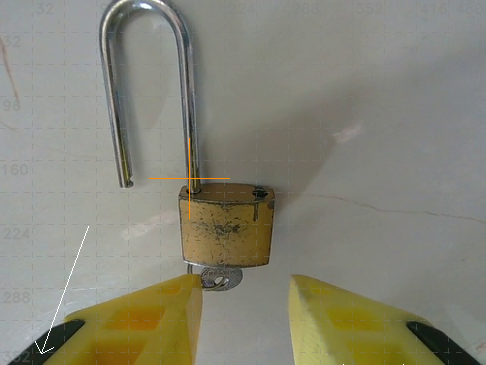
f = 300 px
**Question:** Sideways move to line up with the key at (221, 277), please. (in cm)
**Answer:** The lateral move that lines the hand up with the key at (221, 277) is 0.9 cm to the left.

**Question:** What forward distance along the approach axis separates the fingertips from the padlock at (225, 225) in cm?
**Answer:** The along-axis distance from the fingertips to the padlock at (225, 225) works out to 0.6 cm.

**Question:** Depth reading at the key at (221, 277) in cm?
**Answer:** Relative to the camera, the key at (221, 277) sits at a depth of 10.9 cm.

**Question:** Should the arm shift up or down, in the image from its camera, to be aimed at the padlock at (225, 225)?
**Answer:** In the gripper's camera frame, the direction toward the padlock at (225, 225) is up.

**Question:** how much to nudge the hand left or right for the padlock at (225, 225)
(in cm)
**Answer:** The off-center distance of the padlock at (225, 225) from the gripper centerline is 0.6 cm to the left.

